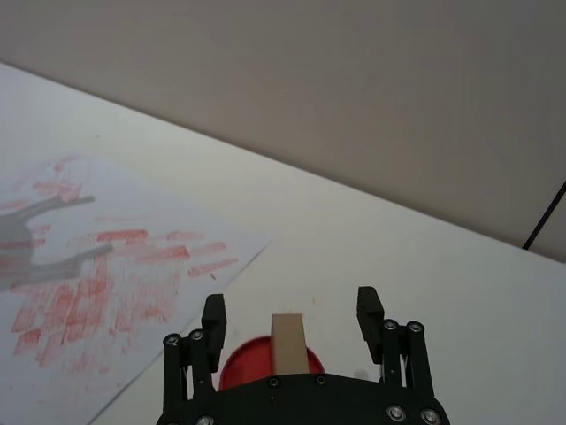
(1) Say which is more distant from the camera: the surface at 181,47 or the surface at 504,268.
[a] the surface at 504,268
[b] the surface at 181,47
Solution: b
(2) What's the distance to the surface at 5,137 from the camera position?
[a] 42.8 centimetres
[b] 91.2 centimetres
Solution: a
(3) Tell me if the surface at 338,33 is nearer to the camera than 60 centimetres.
[a] Yes
[b] No
Solution: a
(4) Compare the depth of the surface at 92,221 and the surface at 258,298. Which is farther?
[a] the surface at 258,298
[b] the surface at 92,221
Solution: b
(5) I need to know if the surface at 386,65 is closer than 20 centimetres to the camera.
[a] No
[b] Yes
Solution: a
